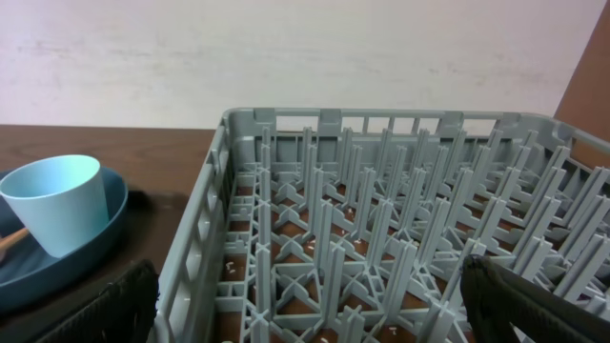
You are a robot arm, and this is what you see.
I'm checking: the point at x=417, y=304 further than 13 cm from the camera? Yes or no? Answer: Yes
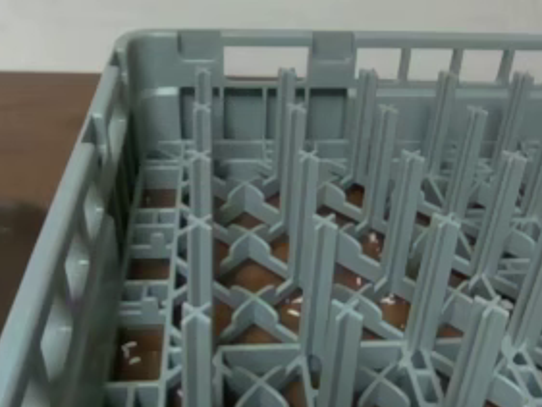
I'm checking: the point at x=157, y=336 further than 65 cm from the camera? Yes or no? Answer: No
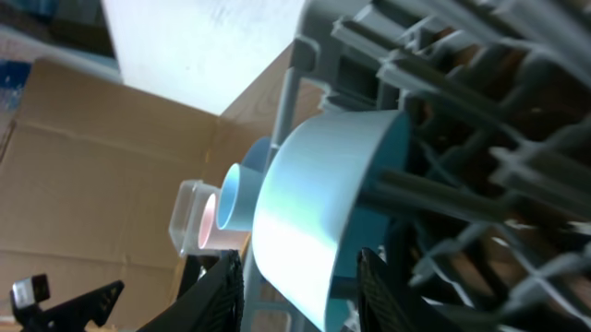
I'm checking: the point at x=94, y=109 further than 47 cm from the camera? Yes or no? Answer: Yes
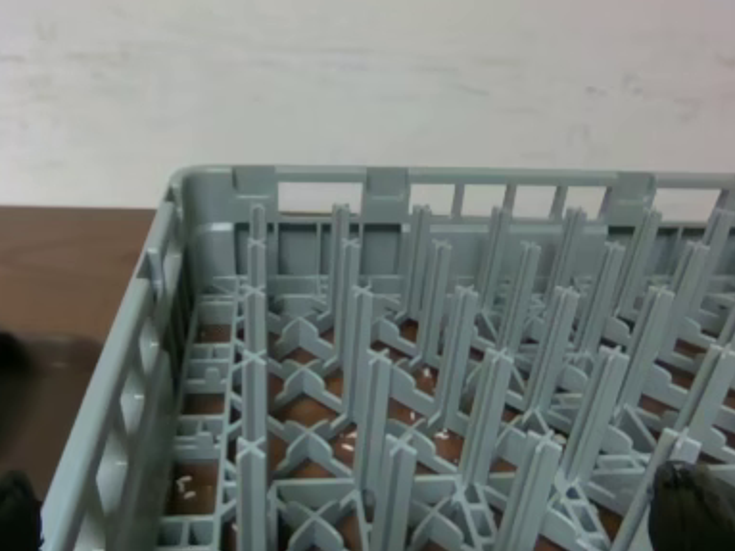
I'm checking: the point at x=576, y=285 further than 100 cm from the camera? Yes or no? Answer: No
